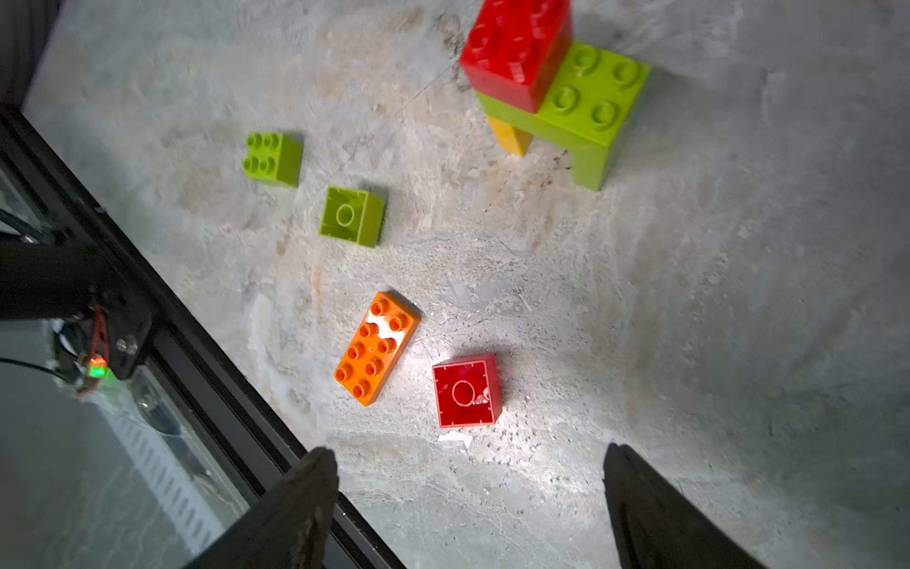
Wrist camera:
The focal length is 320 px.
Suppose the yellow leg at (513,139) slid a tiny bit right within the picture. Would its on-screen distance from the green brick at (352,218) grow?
Yes.
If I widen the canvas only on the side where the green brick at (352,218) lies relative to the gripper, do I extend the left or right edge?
Left.
